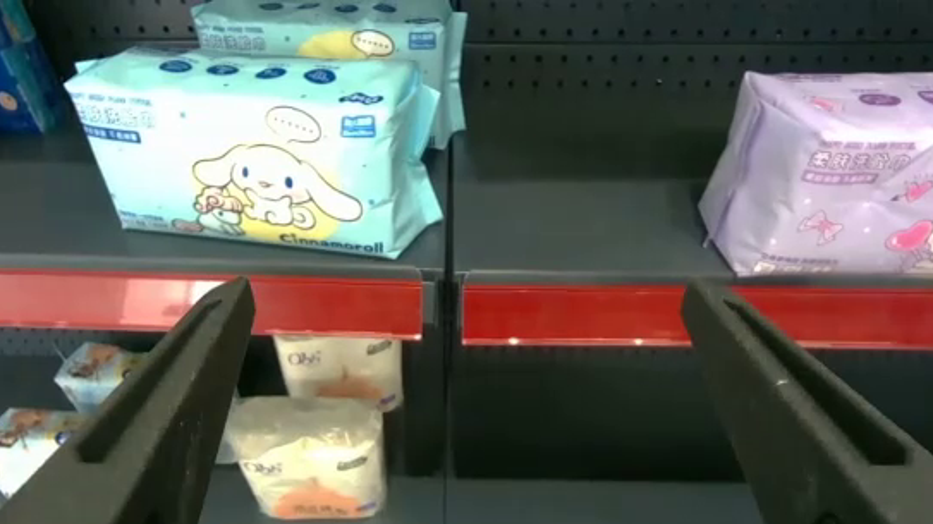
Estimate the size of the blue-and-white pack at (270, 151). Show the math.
Actual size ≈ 20.5 cm
Opposite edges: (90, 141), (419, 161)
Size in pixels = √((419 - 90)² + (161 - 141)²) = 330 px
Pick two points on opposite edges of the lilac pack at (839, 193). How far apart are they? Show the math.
Actual size ≈ 11.7 cm
Opposite edges: (839, 76), (839, 272)
Size in pixels = 272 - 76 = 196 px
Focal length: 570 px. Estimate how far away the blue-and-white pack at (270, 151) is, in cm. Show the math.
Distance = focal length · actual size / size in pixels = 570 · 20.5 / 330 = 35.4 cm
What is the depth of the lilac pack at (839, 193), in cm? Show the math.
Distance = focal length · actual size / size in pixels = 570 · 11.7 / 196 = 34.0 cm
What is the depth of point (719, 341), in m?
0.109
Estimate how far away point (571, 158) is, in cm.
48.1
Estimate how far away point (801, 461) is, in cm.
8.5
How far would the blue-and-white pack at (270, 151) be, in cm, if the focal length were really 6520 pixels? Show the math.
Distance = focal length · actual size / size in pixels = 6520 · 20.5 / 330 = 405.0 cm
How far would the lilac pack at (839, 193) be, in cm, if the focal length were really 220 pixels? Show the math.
Distance = focal length · actual size / size in pixels = 220 · 11.7 / 196 = 13.1 cm
